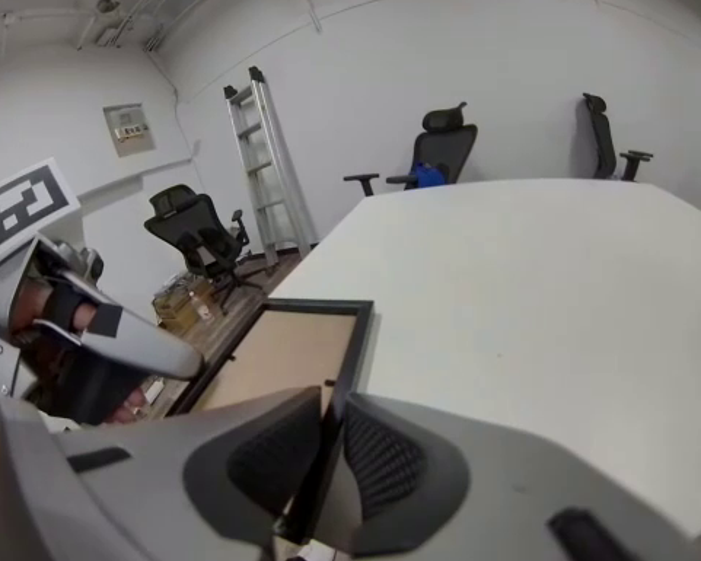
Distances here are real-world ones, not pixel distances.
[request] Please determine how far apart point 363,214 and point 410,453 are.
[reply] roughly 16.3 in
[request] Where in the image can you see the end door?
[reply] not in view
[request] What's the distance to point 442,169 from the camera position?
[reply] roughly 46.1 in
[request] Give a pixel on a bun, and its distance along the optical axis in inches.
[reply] can't see any bun
